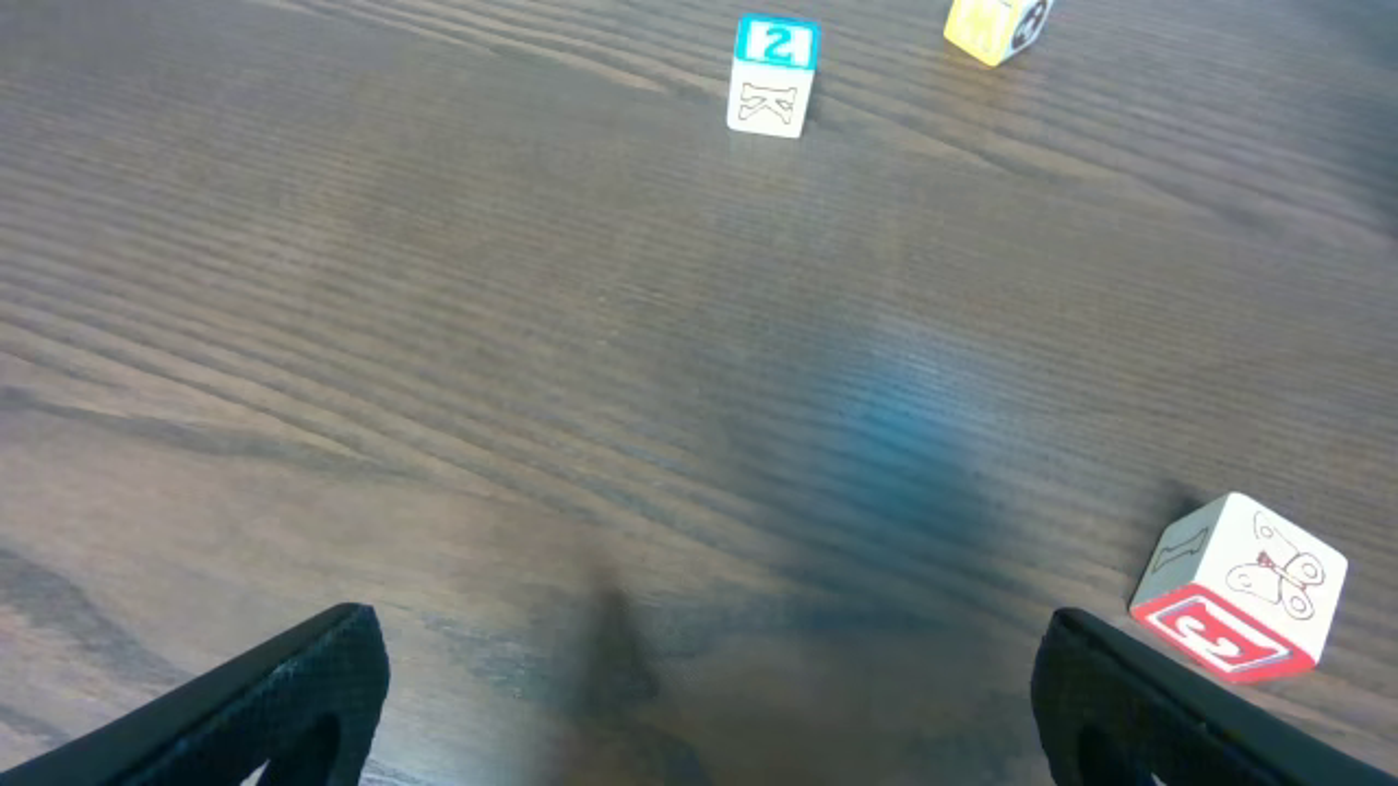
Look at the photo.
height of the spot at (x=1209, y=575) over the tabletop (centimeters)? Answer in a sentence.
It's 3.0 centimeters up.
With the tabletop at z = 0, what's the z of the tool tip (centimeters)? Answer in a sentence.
The drop is 8.7 centimeters.
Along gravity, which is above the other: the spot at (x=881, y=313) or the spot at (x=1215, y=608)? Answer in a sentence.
It's the spot at (x=1215, y=608).
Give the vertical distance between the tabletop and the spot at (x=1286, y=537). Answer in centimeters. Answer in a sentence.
It's 3.1 centimeters up.
